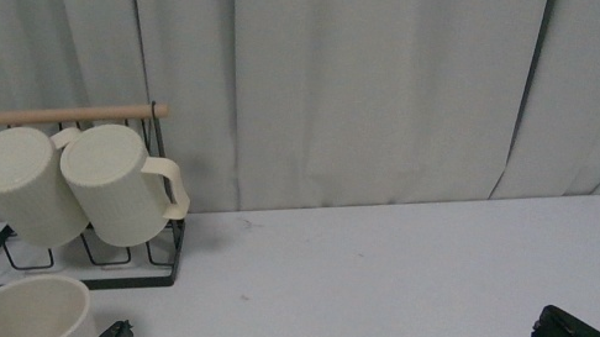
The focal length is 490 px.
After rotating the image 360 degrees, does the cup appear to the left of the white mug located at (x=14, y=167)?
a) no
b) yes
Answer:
a)
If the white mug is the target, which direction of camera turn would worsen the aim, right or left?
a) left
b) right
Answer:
b)
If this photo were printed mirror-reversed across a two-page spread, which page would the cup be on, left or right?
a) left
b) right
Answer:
b)
